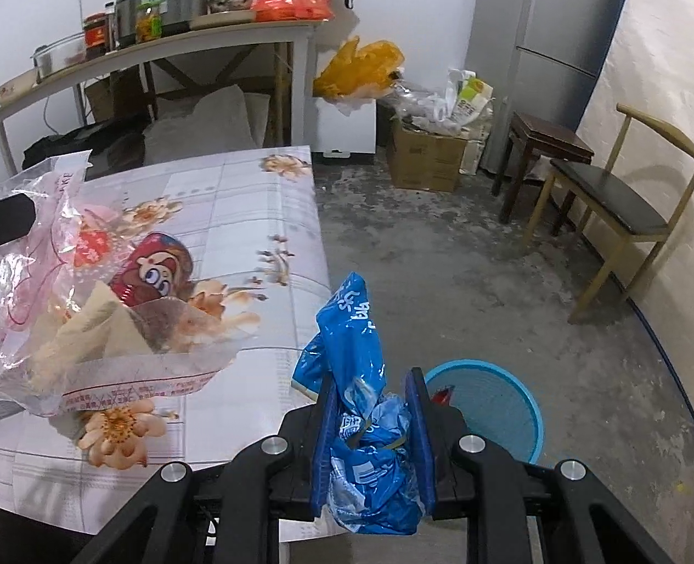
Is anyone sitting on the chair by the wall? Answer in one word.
No

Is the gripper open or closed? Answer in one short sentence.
The gripper is closed on a crumpled blue wrapper.

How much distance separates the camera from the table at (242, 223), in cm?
About 40.7 cm

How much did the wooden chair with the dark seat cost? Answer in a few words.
Can't tell from the photo.

